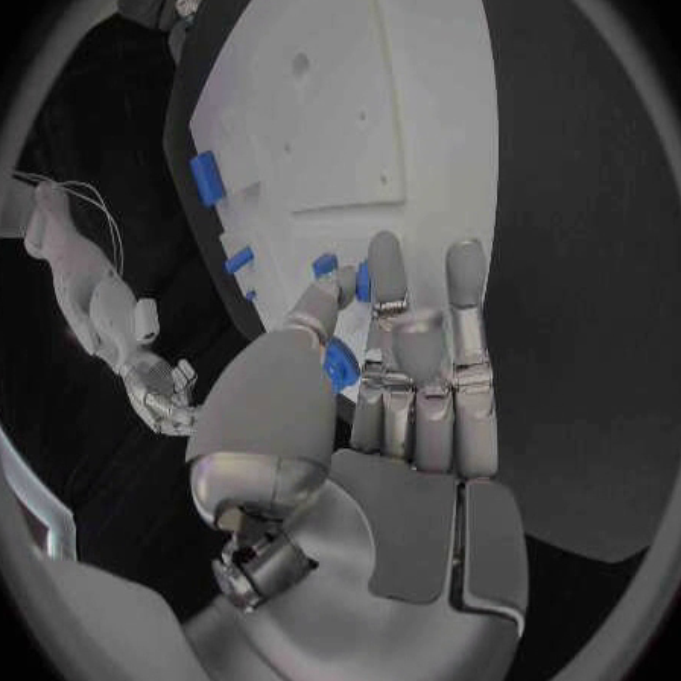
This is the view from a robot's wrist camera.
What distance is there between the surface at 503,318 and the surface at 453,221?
I get 58 mm.

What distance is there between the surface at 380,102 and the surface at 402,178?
I get 34 mm.

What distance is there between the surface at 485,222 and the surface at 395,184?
I get 50 mm.

